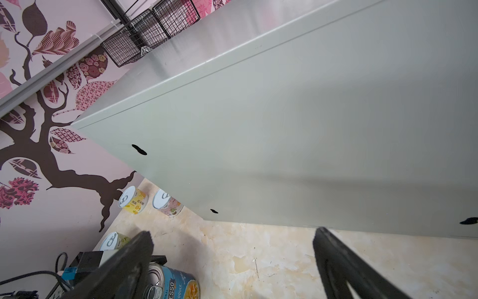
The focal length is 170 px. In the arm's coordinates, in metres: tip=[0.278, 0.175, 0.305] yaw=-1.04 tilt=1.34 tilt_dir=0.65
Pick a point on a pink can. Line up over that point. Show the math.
Pink can: at (165, 203)
Going straight down, the gripper lands: below the image
Offset right in the image ≈ -0.320 m
Offset up in the image ≈ 0.216 m
Image right, in the arm's axes = (cos(yaw), sin(yaw)) = (cos(-1.04), sin(-1.04)) = (0.506, -0.862)
Image up, in the arm's axes = (-sin(yaw), cos(yaw)) = (0.862, 0.506)
Move = offset right × image right + offset up × image up = -0.320 × (0.506, -0.862) + 0.216 × (0.862, 0.506) = (0.024, 0.385) m
Target = tip + move = (0.278, 0.175) + (0.024, 0.385) = (0.302, 0.560) m
Length of the move = √(0.024² + 0.385²) = 0.386 m
Lined up already (within 0.02 m)? 0.386 ≥ 0.02, so no
